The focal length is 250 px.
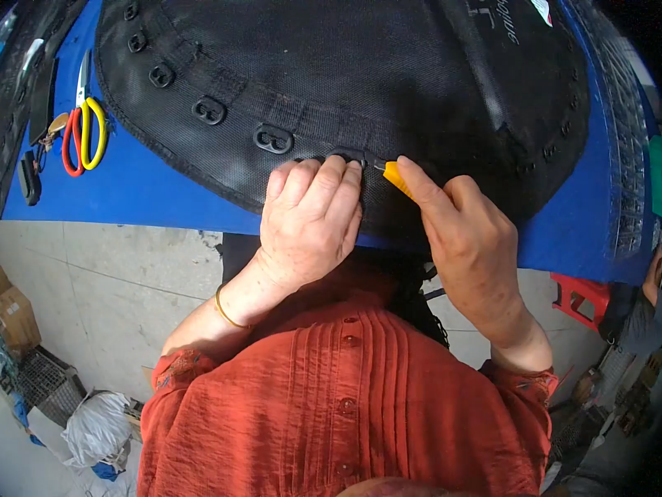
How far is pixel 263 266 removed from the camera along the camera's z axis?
0.257m

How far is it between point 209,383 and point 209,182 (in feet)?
0.654

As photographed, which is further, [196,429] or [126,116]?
[126,116]

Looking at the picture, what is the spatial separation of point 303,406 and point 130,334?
1.498 meters

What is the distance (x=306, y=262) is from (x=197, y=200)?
0.454ft

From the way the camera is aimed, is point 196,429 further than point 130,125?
No

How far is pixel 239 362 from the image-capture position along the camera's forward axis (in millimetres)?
196

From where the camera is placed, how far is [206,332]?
0.267m

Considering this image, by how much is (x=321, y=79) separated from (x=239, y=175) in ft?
0.435

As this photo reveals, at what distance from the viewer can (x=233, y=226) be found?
257 mm

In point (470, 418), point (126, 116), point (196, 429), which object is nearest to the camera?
point (196, 429)

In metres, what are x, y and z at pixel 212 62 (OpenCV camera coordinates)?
(-0.121, -0.205, 0.197)

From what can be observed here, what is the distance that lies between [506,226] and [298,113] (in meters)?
0.215

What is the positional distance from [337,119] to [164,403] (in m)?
0.327

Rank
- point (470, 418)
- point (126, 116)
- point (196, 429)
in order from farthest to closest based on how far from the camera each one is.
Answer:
point (126, 116), point (470, 418), point (196, 429)

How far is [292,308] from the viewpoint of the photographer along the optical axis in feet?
1.069

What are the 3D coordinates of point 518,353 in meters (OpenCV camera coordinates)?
(0.222, 0.116, 0.215)

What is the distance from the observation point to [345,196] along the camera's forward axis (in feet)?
0.684

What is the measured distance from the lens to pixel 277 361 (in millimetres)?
194

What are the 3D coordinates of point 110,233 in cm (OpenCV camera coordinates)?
(-110.0, -9.0, 90.8)

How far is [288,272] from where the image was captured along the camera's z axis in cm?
24.7

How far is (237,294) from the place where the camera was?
0.264 m
